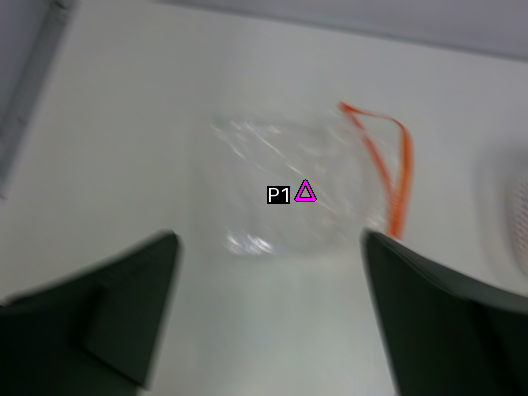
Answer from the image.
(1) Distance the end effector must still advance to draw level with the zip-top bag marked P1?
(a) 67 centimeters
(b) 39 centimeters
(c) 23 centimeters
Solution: c
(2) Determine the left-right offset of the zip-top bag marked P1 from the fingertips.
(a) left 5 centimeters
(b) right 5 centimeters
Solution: b
